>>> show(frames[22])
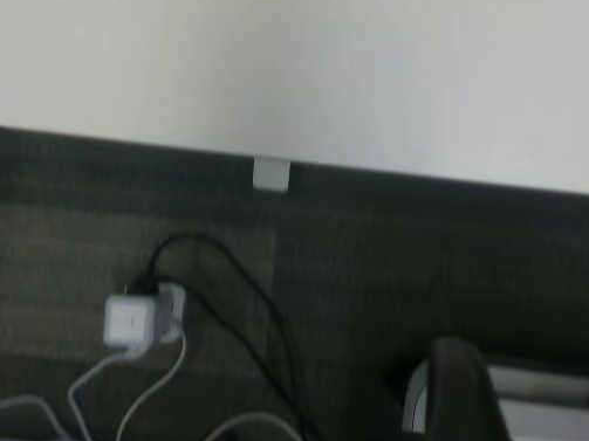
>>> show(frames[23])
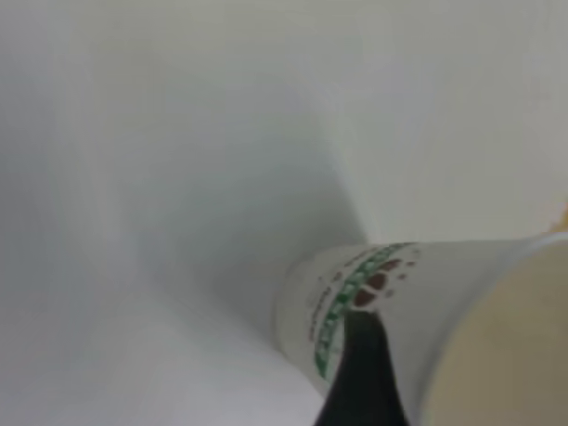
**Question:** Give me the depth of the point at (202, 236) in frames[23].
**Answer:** 24.2 centimeters

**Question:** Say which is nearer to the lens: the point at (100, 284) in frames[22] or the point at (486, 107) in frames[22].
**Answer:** the point at (486, 107) in frames[22]

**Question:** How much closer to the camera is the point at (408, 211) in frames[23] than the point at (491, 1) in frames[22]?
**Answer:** 14.3 centimeters

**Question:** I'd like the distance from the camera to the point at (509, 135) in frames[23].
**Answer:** 30.8 centimeters

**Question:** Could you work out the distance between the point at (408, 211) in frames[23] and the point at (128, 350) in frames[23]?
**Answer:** 14.7 centimeters

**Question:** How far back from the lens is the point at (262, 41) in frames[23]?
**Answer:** 24.7 centimeters

